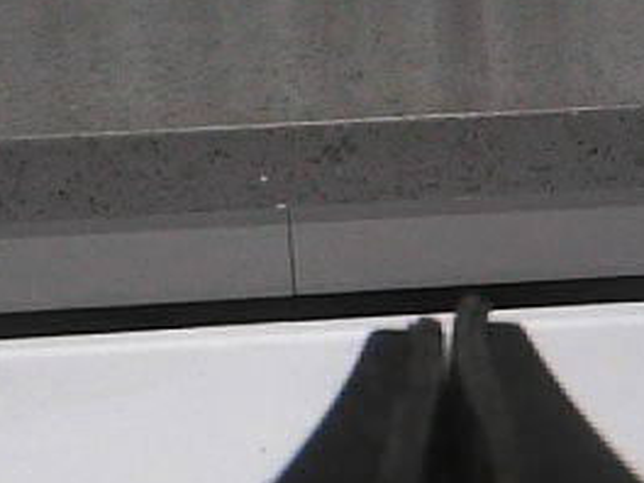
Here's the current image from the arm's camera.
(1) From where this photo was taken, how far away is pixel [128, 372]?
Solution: Around 0.53 m.
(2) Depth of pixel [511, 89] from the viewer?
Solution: 0.53 m.
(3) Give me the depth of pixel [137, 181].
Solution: It's about 0.53 m away.
